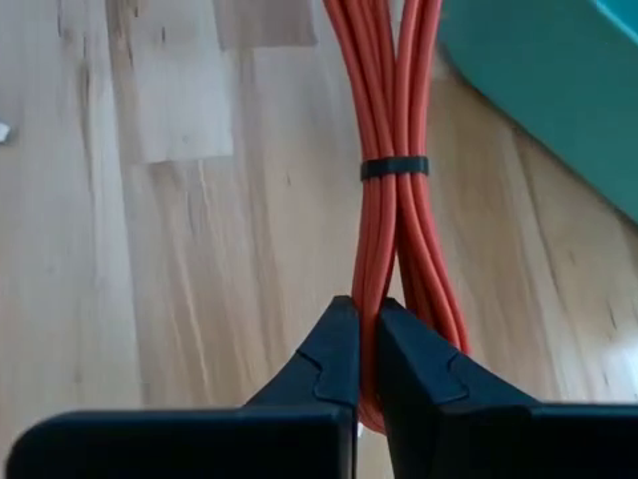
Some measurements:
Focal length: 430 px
When the surface at (420, 362) and the surface at (267, 119) are compared by camera distance, the farther is the surface at (267, 119).
When the surface at (311, 367) and the surface at (305, 300) are compared by camera distance, the farther is the surface at (305, 300).
In camera coordinates, the surface at (509, 310) has a depth of 7 inches.
The distance from the camera to the surface at (105, 53) is 7 inches.
In camera coordinates, the surface at (564, 131) has a depth of 7 inches.
Going straight from the surface at (311, 367) to the surface at (267, 119) covers 5 inches.
